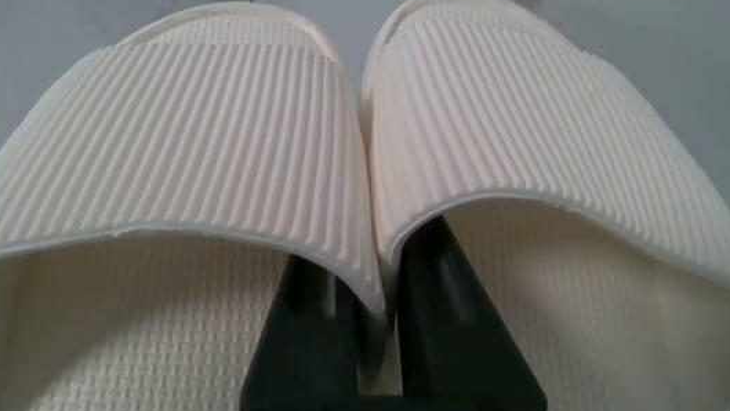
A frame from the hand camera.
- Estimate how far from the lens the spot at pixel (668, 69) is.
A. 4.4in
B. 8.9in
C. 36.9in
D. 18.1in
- B.
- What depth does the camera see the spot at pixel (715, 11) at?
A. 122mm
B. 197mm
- B.
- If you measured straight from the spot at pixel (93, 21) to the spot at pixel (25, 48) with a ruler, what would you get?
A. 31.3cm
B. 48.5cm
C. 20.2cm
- C.
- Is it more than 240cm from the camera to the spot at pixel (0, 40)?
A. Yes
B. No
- B.
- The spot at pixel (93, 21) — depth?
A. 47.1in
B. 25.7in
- A.
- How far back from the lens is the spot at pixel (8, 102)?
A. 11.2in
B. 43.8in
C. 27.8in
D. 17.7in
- B.
